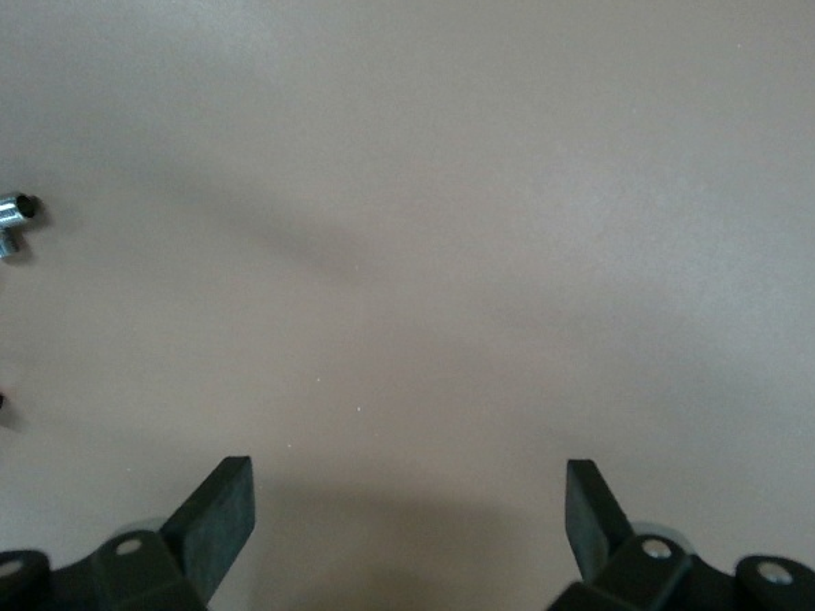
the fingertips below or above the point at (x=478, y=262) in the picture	Below.
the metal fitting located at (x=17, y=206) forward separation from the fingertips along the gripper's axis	17 cm.
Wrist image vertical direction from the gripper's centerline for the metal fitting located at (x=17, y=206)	Up.
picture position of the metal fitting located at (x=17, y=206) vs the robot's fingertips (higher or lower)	Higher.
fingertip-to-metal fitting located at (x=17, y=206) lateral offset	25 cm to the left.
